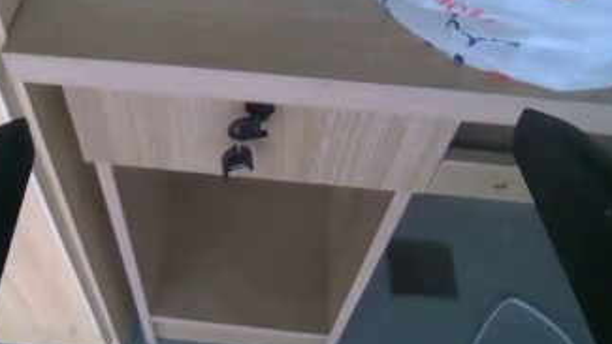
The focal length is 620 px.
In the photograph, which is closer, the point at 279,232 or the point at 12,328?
the point at 12,328

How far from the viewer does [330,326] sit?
90.6cm

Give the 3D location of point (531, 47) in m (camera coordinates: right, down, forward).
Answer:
(0.131, -0.072, 0.389)

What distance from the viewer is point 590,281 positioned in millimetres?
112

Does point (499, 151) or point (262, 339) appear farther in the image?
point (262, 339)

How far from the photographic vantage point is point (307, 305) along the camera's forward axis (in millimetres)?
945

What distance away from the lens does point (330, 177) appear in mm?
534

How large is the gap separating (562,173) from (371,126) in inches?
14.09

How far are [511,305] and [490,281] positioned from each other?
0.051 metres

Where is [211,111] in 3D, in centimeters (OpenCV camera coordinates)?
(-6.9, -4.3, 45.7)

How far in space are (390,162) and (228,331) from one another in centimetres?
52.3

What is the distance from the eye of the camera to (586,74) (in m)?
0.411

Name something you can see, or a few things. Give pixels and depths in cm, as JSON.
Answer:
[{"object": "key", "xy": [243, 141], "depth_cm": 48.7}]

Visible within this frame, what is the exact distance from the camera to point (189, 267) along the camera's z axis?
94.3 centimetres

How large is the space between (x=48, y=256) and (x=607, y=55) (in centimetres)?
53.0

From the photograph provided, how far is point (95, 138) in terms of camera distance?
1.609 feet

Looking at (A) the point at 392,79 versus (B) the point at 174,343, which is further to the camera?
(B) the point at 174,343

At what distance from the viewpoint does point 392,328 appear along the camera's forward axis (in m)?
1.090
